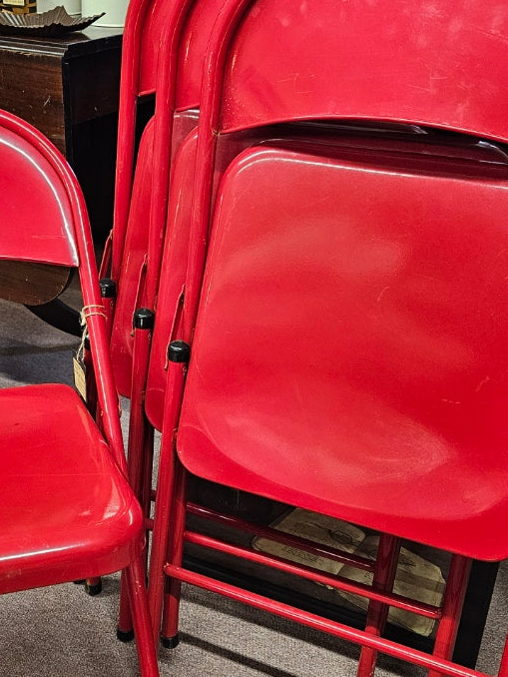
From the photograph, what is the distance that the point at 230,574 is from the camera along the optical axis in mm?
1448

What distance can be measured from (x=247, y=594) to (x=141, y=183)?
55cm

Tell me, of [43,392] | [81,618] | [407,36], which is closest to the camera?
[407,36]

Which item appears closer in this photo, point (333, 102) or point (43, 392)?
point (333, 102)

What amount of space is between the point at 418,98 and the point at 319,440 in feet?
1.22

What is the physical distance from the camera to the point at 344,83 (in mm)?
926

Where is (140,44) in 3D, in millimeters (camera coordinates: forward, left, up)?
(1175, 143, 364)

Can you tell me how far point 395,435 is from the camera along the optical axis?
1014 mm

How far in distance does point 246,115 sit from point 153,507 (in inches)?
34.0

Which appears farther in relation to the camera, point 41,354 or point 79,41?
point 41,354

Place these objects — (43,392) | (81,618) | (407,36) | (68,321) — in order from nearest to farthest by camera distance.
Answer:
1. (407,36)
2. (43,392)
3. (81,618)
4. (68,321)

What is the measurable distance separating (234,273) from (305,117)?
0.19 m

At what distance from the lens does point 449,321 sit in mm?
968

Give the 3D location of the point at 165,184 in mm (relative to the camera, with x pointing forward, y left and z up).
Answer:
(1119, 107, 183)

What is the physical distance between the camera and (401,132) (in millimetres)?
1142

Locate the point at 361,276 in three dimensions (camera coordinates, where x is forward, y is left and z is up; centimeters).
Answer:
(99, -11, 6)

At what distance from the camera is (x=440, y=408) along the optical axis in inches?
39.0

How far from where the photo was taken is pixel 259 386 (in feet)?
3.48

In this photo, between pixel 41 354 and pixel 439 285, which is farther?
pixel 41 354

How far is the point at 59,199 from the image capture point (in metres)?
1.12

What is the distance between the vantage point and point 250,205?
3.35ft

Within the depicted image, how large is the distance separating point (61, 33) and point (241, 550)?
932 mm

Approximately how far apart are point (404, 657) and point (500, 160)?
569 mm
